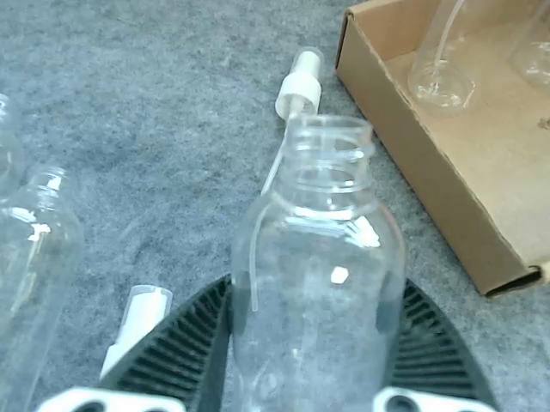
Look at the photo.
Given the point at 491,93 and the point at 210,215, return the one farther from the camera.
point at 491,93
ok so the point at 448,338 and the cardboard box at 447,172, which one is further away from the camera in this shot
cardboard box at 447,172
Can you tell if the point at 67,125 is closer to the camera than the point at 451,198? Yes or no?
no
how far away is the point at 469,324 from the camera in this shot
(Unit: cm) No need to be exact. Leave out the unit.
17
Along the viewing direction, how far away is the point at 145,317, in cm? No need to be exact. Leave out the unit.
16
Please estimate how far the point at 145,317 lies from the point at 451,198. (Unit: cm) No need to be exact. Leave out the unit.
14
